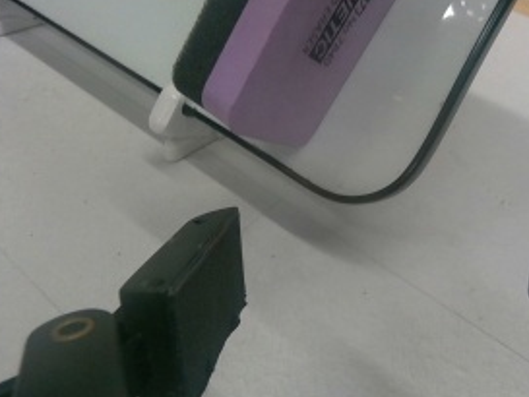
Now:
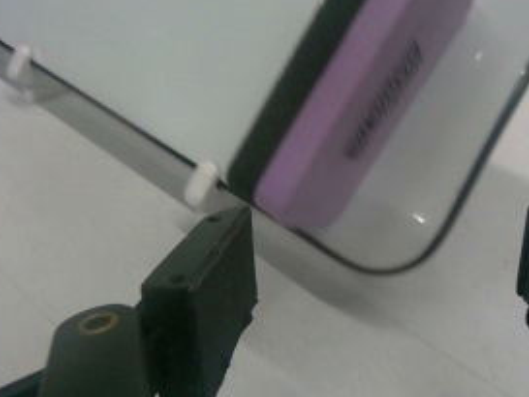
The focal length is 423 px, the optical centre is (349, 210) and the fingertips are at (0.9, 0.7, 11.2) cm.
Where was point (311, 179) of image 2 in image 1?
[265, 79]
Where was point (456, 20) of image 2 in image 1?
out of view
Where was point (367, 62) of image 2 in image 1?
out of view
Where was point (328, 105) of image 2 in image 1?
out of view
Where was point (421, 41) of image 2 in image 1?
out of view
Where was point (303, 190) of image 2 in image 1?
[256, 92]
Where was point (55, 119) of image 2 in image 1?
[24, 52]
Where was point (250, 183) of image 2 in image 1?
[199, 85]
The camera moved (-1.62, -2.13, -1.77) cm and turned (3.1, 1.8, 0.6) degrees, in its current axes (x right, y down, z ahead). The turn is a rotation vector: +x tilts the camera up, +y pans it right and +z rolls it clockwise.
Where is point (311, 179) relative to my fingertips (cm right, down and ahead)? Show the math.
Same point in image 1: (265, 79)
Lens distortion: small
Corrected for the turn = (265, 79) rotated by (-3.1, -1.8, -0.6) degrees = (251, 104)
Parallax in y = 104 − 179 = -75 px
Pixels from centre = 104 − 210 = -106 px
Depth = (focal length × move down − pixels from centre × move ahead) / parallax = (423 × (-2.13) − (-106) × (-1.77)) / (-75) = (-900.99 − 187.62) / (-75) = -1088.61 / (-75) = 14.5 cm
Right of the camera = (x − centre x) × depth / focal length = (311 − 349) × 14.5 / 423 = -1.3 cm
Down from the camera = (y − centre y) × depth / focal length = (179 − 210) × 14.5 / 423 = -1.1 cm
Offset = (right, down, depth) − fingertips = (-1.3, -1.1, 14.5) − (0.9, 0.7, 11.2) = (-2.2, -1.8, 3.3) cm
Between the fingers? no
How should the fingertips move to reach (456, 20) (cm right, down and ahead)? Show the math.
Same point in image 1: out of view, so can't triangulate
Estimated depth ≈ 16.1 cm
Right of the camera = (x − centre x) × depth / focal length = (456 − 349) × 16.1 / 423 = 4.1 cm
Down from the camera = (y − centre y) × depth / focal length = (20 − 210) × 16.1 / 423 = -7.2 cm
Offset = (right, down, depth) − fingertips = (4.1, -7.2, 16.1) − (0.9, 0.7, 11.2) = (3.2, -7.9, 4.9) cm
Between the fingers? no
